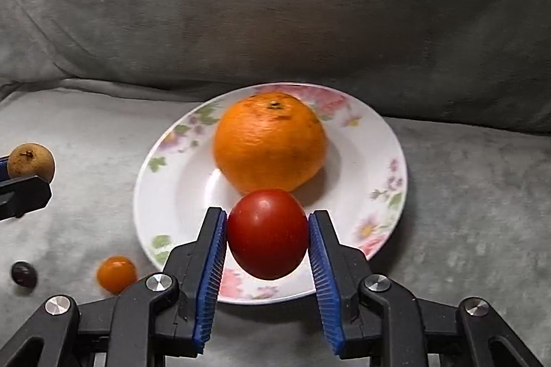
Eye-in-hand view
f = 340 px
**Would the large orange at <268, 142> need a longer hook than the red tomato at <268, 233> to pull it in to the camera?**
yes

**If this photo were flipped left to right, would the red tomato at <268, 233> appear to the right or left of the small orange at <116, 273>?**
left

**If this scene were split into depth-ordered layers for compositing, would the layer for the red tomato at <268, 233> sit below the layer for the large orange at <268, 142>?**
no

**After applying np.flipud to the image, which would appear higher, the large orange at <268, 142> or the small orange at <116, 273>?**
the small orange

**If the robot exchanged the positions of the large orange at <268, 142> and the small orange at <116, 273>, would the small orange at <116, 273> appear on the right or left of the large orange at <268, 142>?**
right

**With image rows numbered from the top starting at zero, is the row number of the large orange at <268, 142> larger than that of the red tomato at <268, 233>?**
no

